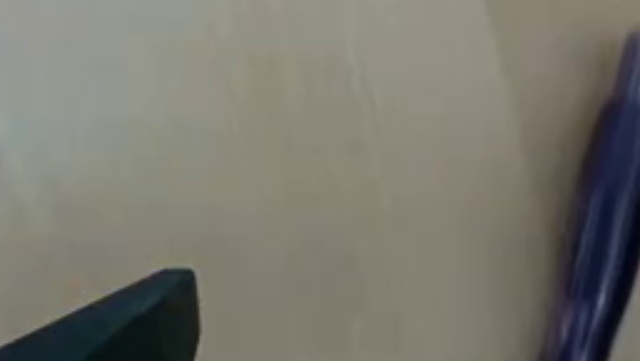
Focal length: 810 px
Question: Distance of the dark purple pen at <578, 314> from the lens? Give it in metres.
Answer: Around 0.138 m.

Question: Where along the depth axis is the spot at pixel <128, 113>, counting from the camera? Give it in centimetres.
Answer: 13.5 cm.

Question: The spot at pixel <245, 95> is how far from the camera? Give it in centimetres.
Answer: It's about 13.6 cm away.

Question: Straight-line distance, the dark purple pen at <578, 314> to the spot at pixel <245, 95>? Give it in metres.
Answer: About 0.069 m apart.

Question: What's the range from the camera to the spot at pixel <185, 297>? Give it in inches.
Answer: The depth is 4.1 in.

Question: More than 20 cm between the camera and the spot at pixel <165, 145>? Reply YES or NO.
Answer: NO

